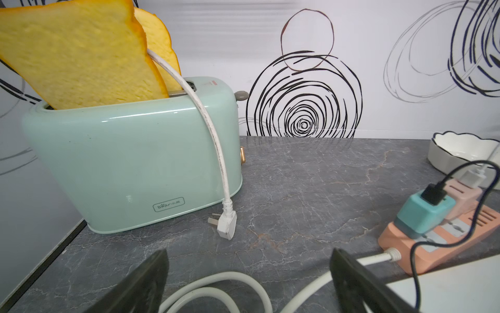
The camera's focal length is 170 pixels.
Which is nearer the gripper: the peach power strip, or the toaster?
the toaster

